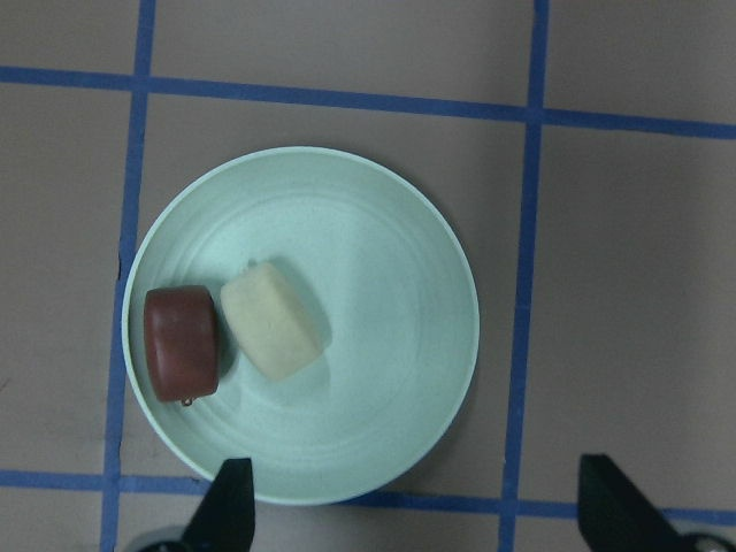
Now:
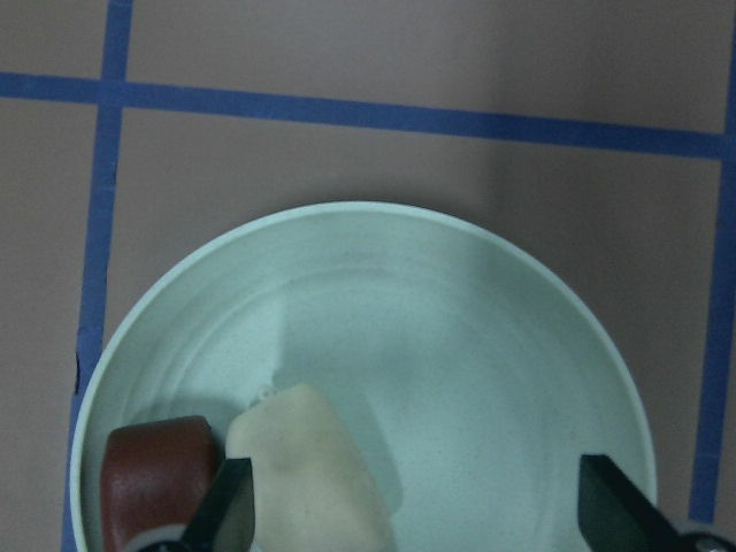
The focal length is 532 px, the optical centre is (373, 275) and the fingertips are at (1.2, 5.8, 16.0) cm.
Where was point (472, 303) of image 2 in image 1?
[372, 212]
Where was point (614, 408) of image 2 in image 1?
[458, 275]
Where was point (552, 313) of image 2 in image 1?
[419, 216]
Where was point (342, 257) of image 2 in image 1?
[290, 184]
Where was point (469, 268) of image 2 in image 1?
[369, 189]
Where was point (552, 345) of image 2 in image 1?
[422, 238]
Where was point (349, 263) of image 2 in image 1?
[295, 189]
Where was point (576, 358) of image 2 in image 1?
[436, 244]
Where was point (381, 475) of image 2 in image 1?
[317, 322]
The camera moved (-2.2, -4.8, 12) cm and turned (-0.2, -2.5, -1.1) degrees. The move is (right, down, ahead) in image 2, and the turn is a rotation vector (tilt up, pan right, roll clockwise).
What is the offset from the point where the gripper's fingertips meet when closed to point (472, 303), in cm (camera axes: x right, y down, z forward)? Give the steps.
In image 1: (372, 212)
Lens distortion: small
With the camera's turn undone = (372, 212) rotated by (0.2, 2.5, 1.1) degrees = (396, 210)
Parallax in y = 210 − 303 = -93 px
Pixels from centre = 210 − 275 = -65 px
Depth = (focal length × move down − pixels from centre × move ahead) ÷ parallax = (532 × (-4.8) − (-65) × 12) ÷ (-93) = (-2553.6 − (-780)) ÷ (-93) = -1773.6 ÷ (-93) = 19.1 cm
Right of the camera = (x − centre x) × depth ÷ focal length = (472 − 373) × 19.1 ÷ 532 = 3.6 cm
Down from the camera = (y − centre y) × depth ÷ focal length = (303 − 275) × 19.1 ÷ 532 = 1.0 cm
From the fingertips = (right, down, depth) − fingertips = (3.6, 1.0, 19.1) − (1.2, 5.8, 16.0) = (2.4, -4.8, 3.1) cm
Between the fingers? no
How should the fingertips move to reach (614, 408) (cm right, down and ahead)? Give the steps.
In image 1: (458, 275)
Lens distortion: small
With the camera's turn undone = (458, 275) rotated by (0.2, 2.5, 1.1) degrees = (482, 275)
Parallax in y = 275 − 408 = -133 px
Pixels from centre = 275 − 275 = 0 px
Depth = (focal length × move down − pixels from centre × move ahead) ÷ parallax = (532 × (-4.8) − 0 × 12) ÷ (-133) = (-2553.6 − 0) ÷ (-133) = -2553.6 ÷ (-133) = 19.2 cm
Right of the camera = (x − centre x) × depth ÷ focal length = (614 − 373) × 19.2 ÷ 532 = 8.7 cm
Down from the camera = (y − centre y) × depth ÷ focal length = (408 − 275) × 19.2 ÷ 532 = 4.8 cm
From the fingertips = (right, down, depth) − fingertips = (8.7, 4.8, 19.2) − (1.2, 5.8, 16.0) = (7.5, -1.0, 3.2) cm
Between the fingers? no
